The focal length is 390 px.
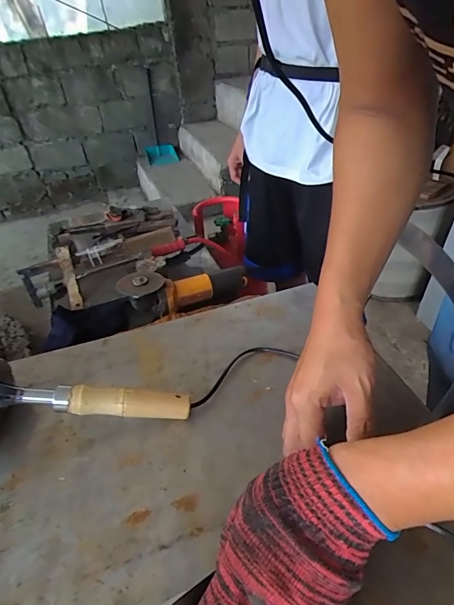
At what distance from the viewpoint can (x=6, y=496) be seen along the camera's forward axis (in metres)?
0.38

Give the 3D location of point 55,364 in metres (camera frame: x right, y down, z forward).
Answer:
(-0.227, 0.082, 0.520)

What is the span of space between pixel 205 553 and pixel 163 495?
65 mm

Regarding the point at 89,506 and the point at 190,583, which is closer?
the point at 190,583

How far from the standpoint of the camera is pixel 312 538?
0.836 ft

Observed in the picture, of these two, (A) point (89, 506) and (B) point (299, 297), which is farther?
(B) point (299, 297)

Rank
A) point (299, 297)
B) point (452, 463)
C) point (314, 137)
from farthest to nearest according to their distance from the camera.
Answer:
1. point (314, 137)
2. point (299, 297)
3. point (452, 463)

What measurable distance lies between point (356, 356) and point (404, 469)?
113 mm

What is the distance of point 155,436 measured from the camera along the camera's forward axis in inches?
16.63

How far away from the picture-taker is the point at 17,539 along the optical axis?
13.56 inches

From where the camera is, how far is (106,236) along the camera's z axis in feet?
4.00

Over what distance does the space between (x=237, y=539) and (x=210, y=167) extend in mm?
2739

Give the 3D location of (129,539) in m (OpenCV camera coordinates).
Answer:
(-0.084, 0.205, 0.339)

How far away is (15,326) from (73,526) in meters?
1.40

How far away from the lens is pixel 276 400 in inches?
17.36

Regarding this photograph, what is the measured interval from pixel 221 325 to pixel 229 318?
0.061 feet

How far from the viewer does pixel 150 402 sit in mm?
409

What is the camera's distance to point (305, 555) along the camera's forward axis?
24.8cm

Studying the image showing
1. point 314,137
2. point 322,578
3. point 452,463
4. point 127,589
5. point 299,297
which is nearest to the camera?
point 452,463

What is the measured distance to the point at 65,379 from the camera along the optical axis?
0.49m

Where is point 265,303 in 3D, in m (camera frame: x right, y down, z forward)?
(0.057, 0.001, 0.589)

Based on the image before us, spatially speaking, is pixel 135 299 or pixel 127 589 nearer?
pixel 127 589

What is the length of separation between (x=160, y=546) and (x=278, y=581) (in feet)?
0.41
